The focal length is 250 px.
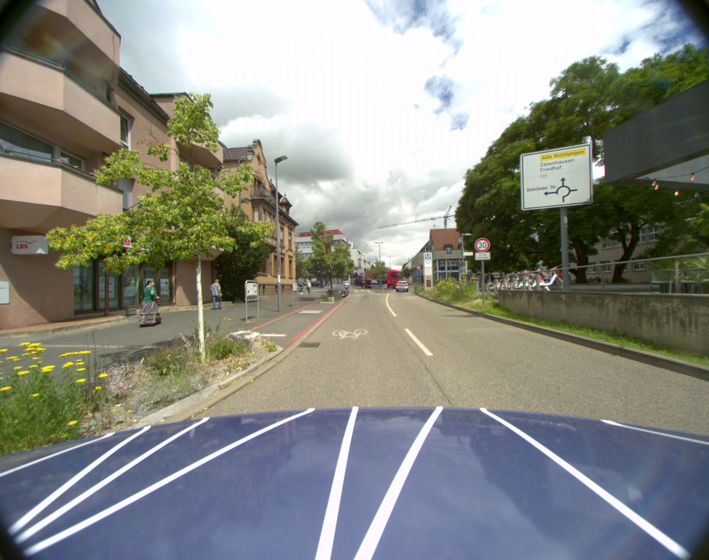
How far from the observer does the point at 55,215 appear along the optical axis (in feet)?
22.7

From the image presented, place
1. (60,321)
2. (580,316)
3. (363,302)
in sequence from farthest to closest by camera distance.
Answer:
1. (363,302)
2. (60,321)
3. (580,316)

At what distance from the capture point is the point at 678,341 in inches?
170

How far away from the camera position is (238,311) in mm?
13655

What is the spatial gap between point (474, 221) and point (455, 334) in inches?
842

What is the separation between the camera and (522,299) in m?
8.93

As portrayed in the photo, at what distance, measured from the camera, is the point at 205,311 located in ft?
45.6

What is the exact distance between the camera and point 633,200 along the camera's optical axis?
13408 mm

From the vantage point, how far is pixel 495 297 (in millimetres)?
12088

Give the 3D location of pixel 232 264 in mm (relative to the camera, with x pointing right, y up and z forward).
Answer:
(-8638, 1265, 17457)

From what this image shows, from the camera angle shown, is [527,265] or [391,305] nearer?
[391,305]

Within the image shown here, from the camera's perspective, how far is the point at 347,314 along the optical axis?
43.0ft

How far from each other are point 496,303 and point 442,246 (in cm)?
6115

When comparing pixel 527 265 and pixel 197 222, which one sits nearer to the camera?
pixel 197 222

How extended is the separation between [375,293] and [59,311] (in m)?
28.6

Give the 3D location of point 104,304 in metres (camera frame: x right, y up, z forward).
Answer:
(-10.18, -0.87, 10.08)

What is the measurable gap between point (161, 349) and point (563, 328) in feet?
34.5

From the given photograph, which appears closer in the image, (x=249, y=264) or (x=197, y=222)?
(x=197, y=222)

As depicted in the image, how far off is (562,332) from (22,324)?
15191 mm

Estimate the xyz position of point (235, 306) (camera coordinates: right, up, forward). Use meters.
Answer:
(-8.00, -1.59, 16.58)

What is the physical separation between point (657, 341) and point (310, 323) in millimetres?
9431

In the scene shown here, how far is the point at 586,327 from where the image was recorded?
624cm

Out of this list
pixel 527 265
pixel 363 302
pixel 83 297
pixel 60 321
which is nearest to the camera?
pixel 60 321
